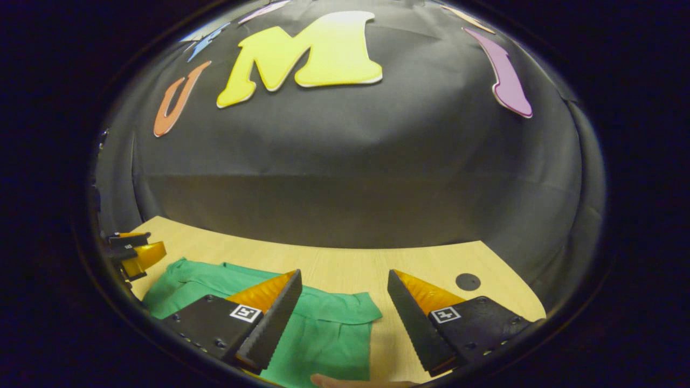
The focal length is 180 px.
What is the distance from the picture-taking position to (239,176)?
0.268 m

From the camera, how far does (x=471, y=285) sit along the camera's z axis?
0.201 meters

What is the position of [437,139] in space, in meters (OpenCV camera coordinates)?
(0.140, -0.104, 0.224)

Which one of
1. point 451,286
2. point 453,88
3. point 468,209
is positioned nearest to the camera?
point 453,88

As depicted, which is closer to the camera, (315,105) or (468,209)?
(315,105)

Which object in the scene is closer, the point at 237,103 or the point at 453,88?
the point at 453,88

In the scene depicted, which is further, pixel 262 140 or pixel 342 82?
pixel 262 140

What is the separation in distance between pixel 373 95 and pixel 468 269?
383 millimetres

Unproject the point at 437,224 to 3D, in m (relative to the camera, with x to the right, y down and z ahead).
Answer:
(0.179, 0.059, 0.300)

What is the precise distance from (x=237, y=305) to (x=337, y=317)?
0.154 meters

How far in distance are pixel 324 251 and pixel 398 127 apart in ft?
0.944

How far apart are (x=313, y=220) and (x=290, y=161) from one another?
0.126 metres

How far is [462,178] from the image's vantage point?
0.810ft

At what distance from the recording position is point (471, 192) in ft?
0.844

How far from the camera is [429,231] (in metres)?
0.310

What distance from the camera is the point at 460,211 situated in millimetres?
281

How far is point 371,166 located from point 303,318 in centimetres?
25.9

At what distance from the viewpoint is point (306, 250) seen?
330 millimetres

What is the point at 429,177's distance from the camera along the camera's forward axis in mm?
254

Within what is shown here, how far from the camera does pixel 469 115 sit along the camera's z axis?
19.4 centimetres

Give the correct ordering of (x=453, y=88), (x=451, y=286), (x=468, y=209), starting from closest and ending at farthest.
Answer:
1. (x=453, y=88)
2. (x=451, y=286)
3. (x=468, y=209)

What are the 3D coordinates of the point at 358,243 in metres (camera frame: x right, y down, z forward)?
(0.024, 0.101, 0.329)

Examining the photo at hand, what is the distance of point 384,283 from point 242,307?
234 millimetres
